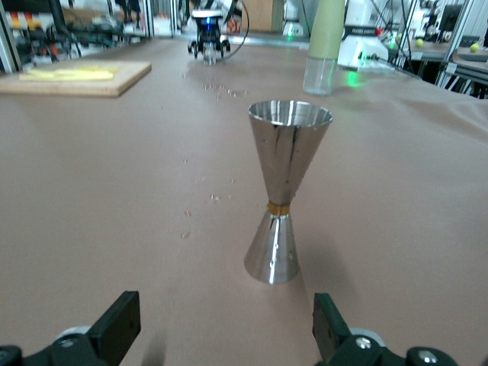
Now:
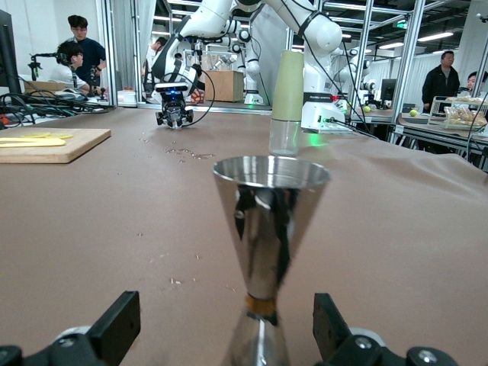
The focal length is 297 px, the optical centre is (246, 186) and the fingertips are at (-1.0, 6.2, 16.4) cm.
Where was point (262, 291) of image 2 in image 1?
[279, 198]
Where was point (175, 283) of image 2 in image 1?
[214, 198]
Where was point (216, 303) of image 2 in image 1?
[246, 214]
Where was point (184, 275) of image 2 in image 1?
[222, 193]
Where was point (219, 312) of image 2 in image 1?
[248, 220]
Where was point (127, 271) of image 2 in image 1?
[176, 188]
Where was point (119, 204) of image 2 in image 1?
[166, 135]
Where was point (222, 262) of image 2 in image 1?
[252, 185]
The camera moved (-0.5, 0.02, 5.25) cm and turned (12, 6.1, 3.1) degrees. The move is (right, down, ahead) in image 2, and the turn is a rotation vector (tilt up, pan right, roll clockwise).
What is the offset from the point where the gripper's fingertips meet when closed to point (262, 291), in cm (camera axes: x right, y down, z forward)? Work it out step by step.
Match in image 1: (279, 198)
Lens distortion: small
With the camera's turn undone = (279, 198) rotated by (-12, -6.1, -3.1) degrees = (250, 261)
Disparity in y = 261 - 291 = -30 px
Pixels from centre = 261 - 186 = 75 px
Depth = (focal length · move down - pixels from centre · move ahead) / disparity = (297 · 0.02 - 75 · 5.25) / (-30) = (5.94 - 393.75) / (-30) = -387.81 / (-30) = 12.9 cm
Right of the camera = (x - centre x) · depth / focal length = (262 - 246) · 12.9 / 297 = 0.7 cm
Down from the camera = (y - centre y) · depth / focal length = (291 - 186) · 12.9 / 297 = 4.6 cm
Offset = (right, down, depth) - fingertips = (0.7, 4.6, 12.9) - (-1.0, 6.2, 16.4) = (1.7, -1.6, -3.5) cm
Between the fingers? no
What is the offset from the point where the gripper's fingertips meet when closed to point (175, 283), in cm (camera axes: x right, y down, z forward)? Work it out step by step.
Match in image 1: (214, 198)
Lens distortion: small
With the camera's turn undone = (214, 198) rotated by (-12, -6.1, -3.1) degrees = (182, 265)
Disparity in y = 265 - 283 = -18 px
Pixels from centre = 265 - 186 = 79 px
Depth = (focal length · move down - pixels from centre · move ahead) / disparity = (297 · 0.02 - 79 · 5.25) / (-18) = (5.94 - 414.75) / (-18) = -408.81 / (-18) = 22.7 cm
Right of the camera = (x - centre x) · depth / focal length = (175 - 246) · 22.7 / 297 = -5.4 cm
Down from the camera = (y - centre y) · depth / focal length = (283 - 186) · 22.7 / 297 = 7.4 cm
Offset = (right, down, depth) - fingertips = (-5.4, 7.4, 22.7) - (-1.0, 6.2, 16.4) = (-4.4, 1.2, 6.3) cm
Between the fingers? no
